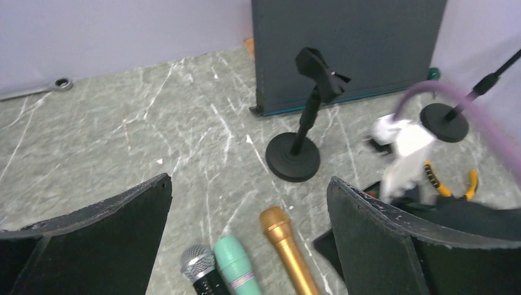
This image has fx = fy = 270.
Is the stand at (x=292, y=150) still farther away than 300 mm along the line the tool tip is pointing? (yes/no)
no

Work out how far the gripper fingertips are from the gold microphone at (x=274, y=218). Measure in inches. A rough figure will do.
11 in

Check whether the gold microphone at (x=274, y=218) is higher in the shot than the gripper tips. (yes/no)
no

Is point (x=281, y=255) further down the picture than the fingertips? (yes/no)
yes

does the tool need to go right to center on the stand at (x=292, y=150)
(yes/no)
yes

